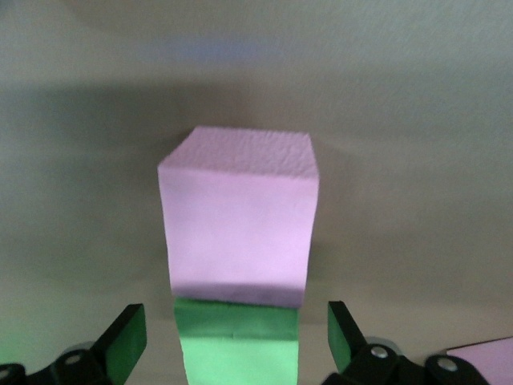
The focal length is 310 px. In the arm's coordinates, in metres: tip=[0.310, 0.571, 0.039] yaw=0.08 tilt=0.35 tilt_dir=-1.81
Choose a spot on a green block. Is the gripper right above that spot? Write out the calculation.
Green block: pixel (237, 346)
Where the gripper would land: (238, 306)
Gap right in the image ≈ 0.003 m
Gap up in the image ≈ -0.003 m
Image right, in the arm's axes = (cos(yaw), sin(yaw)) = (cos(0.08), sin(0.08)) = (0.997, 0.080)
Image up, in the arm's axes = (-sin(yaw), cos(yaw)) = (-0.080, 0.997)
Move = gap right × image right + gap up × image up = 0.003 × (0.997, 0.080) + (-0.003) × (-0.080, 0.997) = (0.003, -0.003) m
New position = tip + move = (0.310, 0.571) + (0.003, -0.003) = (0.313, 0.568) m
Length of the move = √(0.003² + (-0.003)²) = 0.004 m
Lined up (within 0.02 m)? 0.004 < 0.02, so yes
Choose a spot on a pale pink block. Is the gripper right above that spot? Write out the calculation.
Pale pink block: pixel (237, 216)
Where the gripper would land: (238, 306)
Gap right in the image ≈ 0.004 m
Gap up in the image ≈ 0.063 m
Image right, in the arm's axes = (cos(yaw), sin(yaw)) = (cos(0.08), sin(0.08)) = (0.997, 0.080)
Image up, in the arm's axes = (-sin(yaw), cos(yaw)) = (-0.080, 0.997)
Move = gap right × image right + gap up × image up = 0.004 × (0.997, 0.080) + 0.063 × (-0.080, 0.997) = (-0.001, 0.063) m
New position = tip + move = (0.310, 0.571) + (-0.001, 0.063) = (0.309, 0.634) m
Length of the move = √((-0.001)² + 0.063²) = 0.063 m
Lined up (within 0.02 m)? 0.063 ≥ 0.02, so no
